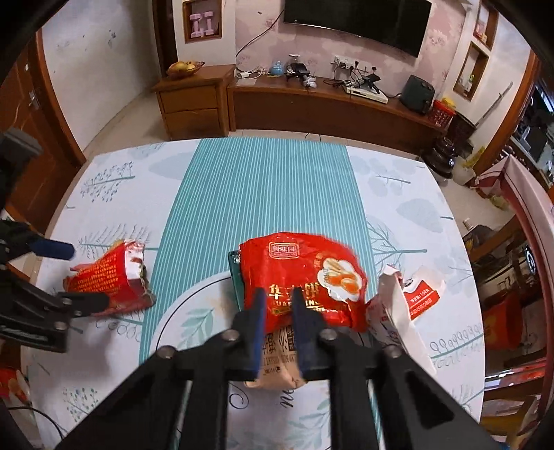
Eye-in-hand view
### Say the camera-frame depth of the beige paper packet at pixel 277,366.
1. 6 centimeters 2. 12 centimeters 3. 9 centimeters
2.

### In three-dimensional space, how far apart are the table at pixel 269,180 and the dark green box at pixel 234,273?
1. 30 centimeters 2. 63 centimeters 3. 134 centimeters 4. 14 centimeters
4.

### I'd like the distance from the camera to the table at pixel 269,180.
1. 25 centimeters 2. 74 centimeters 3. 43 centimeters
1.

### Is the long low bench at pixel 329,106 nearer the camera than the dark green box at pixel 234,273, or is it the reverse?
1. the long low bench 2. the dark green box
2.

